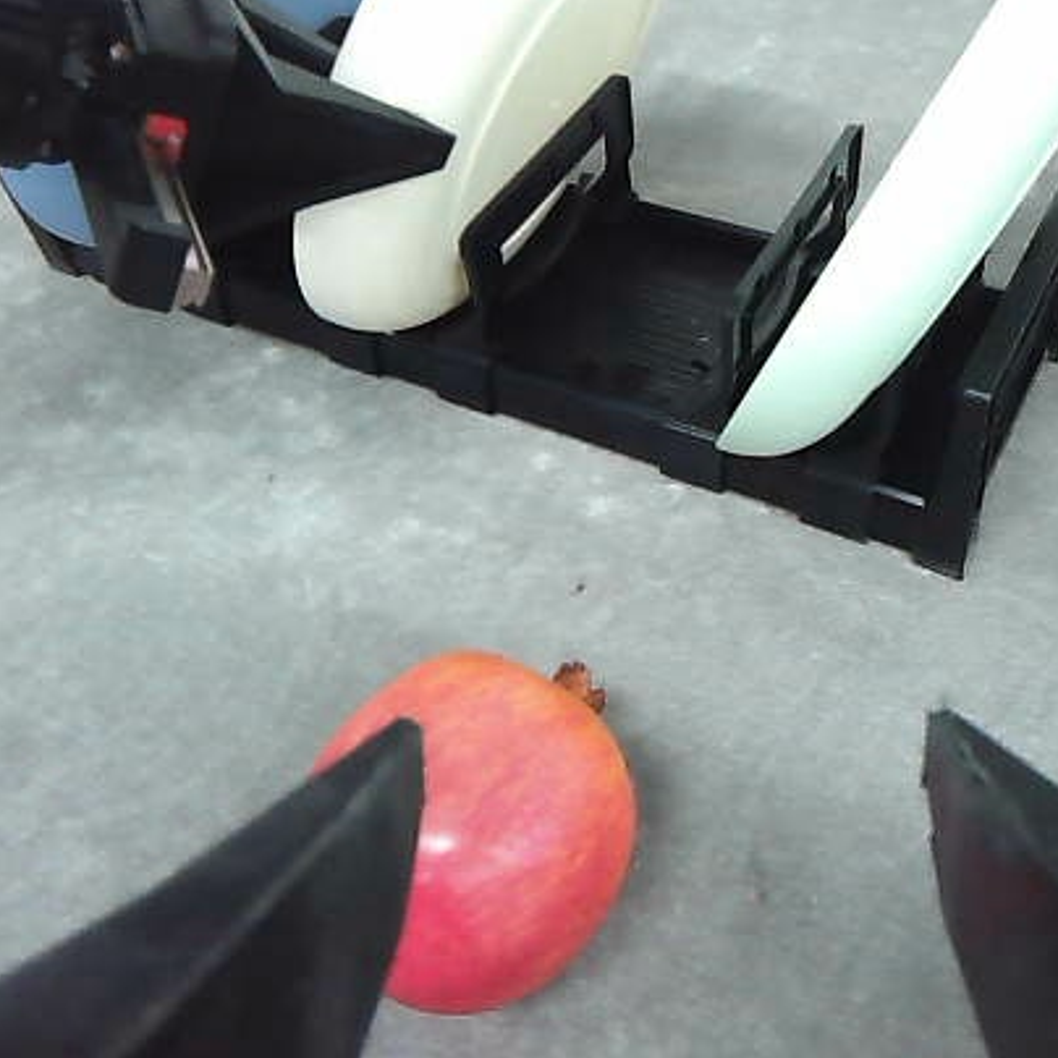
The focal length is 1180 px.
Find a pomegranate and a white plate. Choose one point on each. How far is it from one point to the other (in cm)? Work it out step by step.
Pomegranate: pixel (530, 807), depth ≈ 25.5 cm
White plate: pixel (1006, 106), depth ≈ 24.4 cm
Gap in the image plane ≈ 17.8 cm
Depth gap = 25.5 - 24.4 = 1.1 cm
Total distance = √(gap in the image plane² + depth gap²) = √(17.8² + 1.1²) = 17.8 cm
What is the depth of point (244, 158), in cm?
30.1
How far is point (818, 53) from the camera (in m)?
0.563
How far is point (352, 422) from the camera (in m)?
0.427
